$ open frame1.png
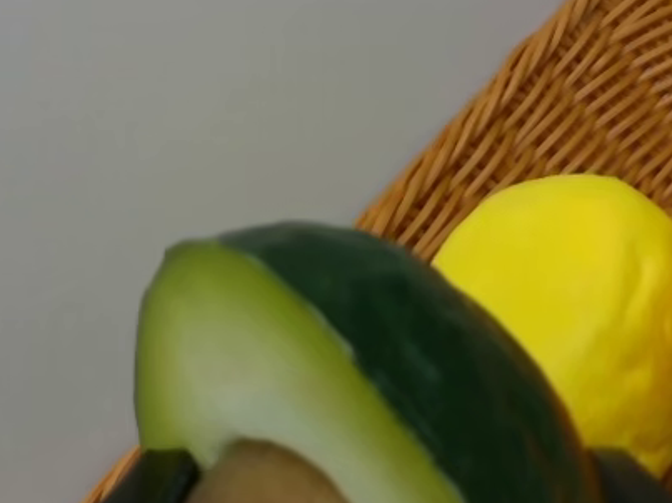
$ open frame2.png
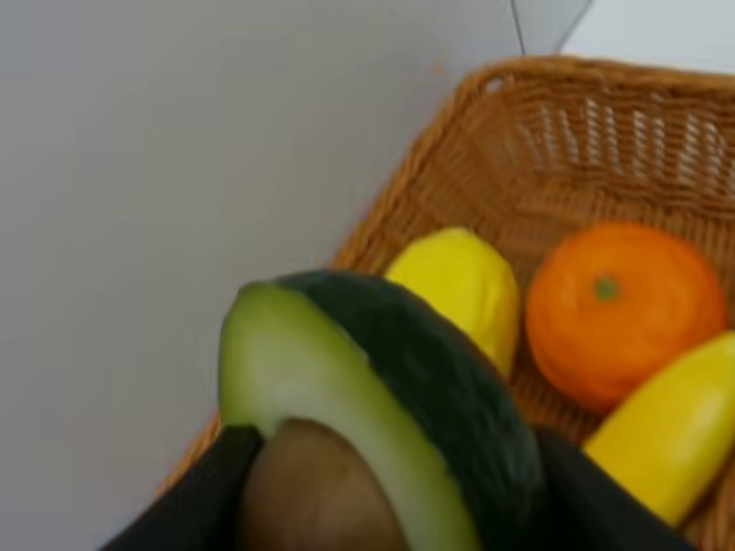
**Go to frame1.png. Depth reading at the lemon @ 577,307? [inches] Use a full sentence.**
The camera is separated from the lemon @ 577,307 by 7.7 inches.

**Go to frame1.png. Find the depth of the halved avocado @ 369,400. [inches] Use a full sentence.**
The camera depth at the halved avocado @ 369,400 is 3.1 inches.

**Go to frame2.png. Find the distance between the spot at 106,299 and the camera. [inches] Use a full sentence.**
The spot at 106,299 has a depth from the camera of 9.6 inches.

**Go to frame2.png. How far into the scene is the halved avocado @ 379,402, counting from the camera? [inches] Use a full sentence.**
The halved avocado @ 379,402 has a depth from the camera of 3.1 inches.

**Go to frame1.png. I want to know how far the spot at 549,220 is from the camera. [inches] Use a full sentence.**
In camera coordinates, the spot at 549,220 has a depth of 8.3 inches.

